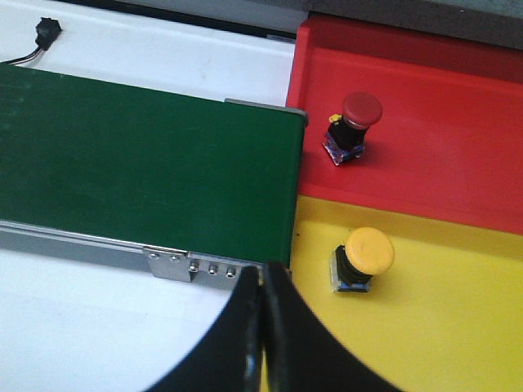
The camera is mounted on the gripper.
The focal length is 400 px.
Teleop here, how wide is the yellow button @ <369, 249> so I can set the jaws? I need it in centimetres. ~3.8cm
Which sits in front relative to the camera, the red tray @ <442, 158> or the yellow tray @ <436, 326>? the yellow tray
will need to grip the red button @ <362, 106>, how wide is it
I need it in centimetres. ~3.7cm
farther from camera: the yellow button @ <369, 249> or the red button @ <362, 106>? the red button
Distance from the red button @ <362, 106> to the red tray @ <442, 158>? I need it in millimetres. ~135mm
